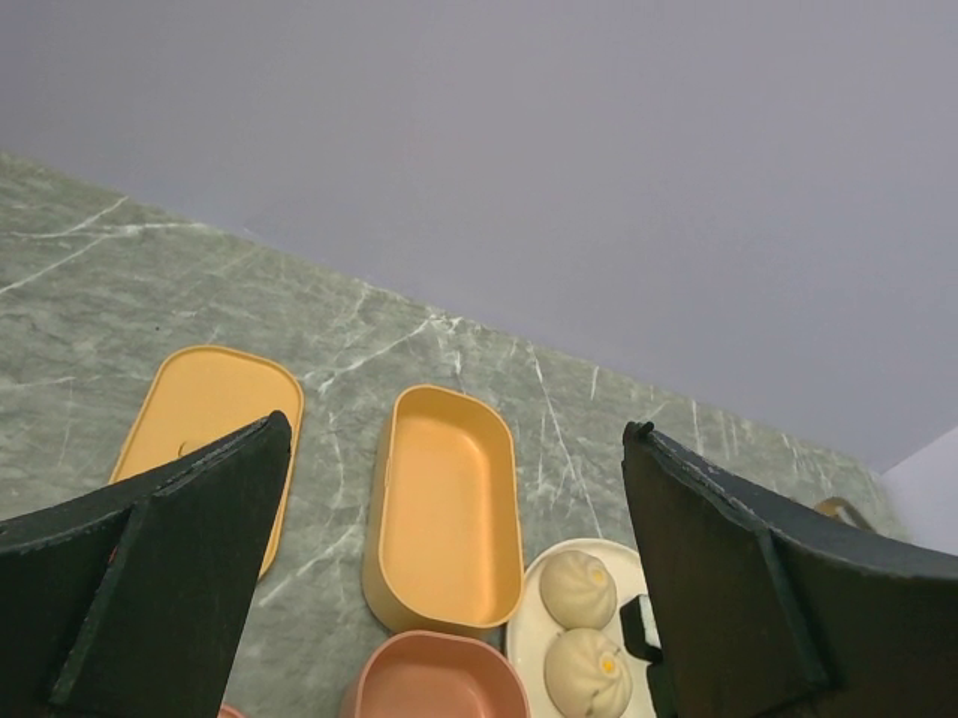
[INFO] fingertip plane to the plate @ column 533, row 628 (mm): 35
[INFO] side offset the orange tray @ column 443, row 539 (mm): left by 20
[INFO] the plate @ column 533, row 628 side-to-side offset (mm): right by 45
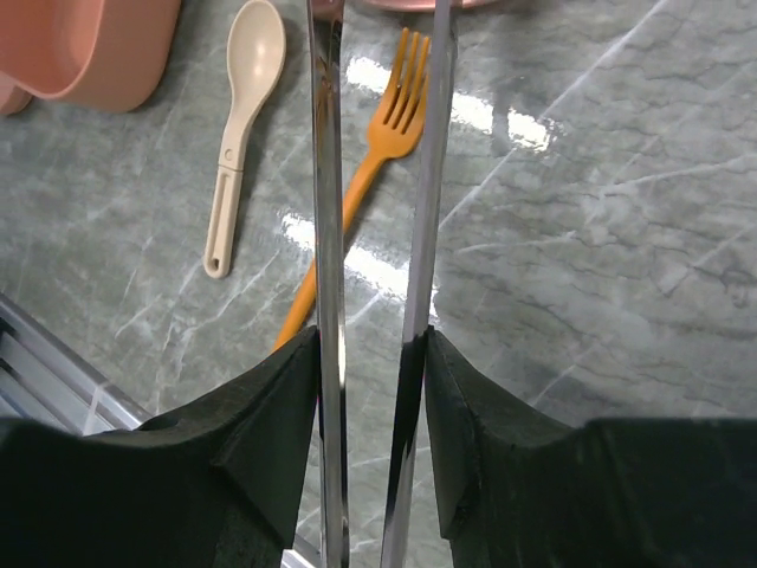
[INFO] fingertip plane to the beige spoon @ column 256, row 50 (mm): 136
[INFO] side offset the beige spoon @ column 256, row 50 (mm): left by 56
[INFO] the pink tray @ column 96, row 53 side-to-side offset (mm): left by 129
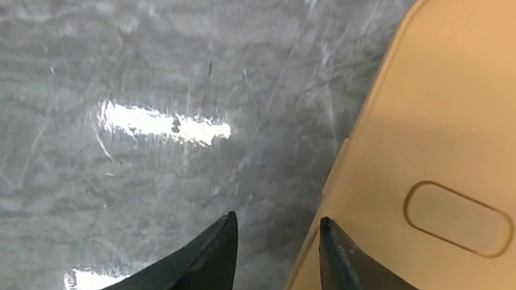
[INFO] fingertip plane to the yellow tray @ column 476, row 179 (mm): 22
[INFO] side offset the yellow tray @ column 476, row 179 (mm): right by 79
